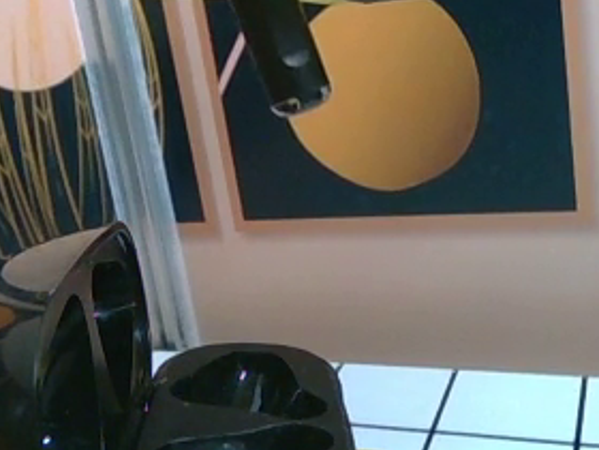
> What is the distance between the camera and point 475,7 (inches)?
27.1 in
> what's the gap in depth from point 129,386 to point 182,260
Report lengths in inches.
31.2 in
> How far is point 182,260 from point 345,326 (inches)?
7.1 in
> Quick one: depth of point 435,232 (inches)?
30.2 in
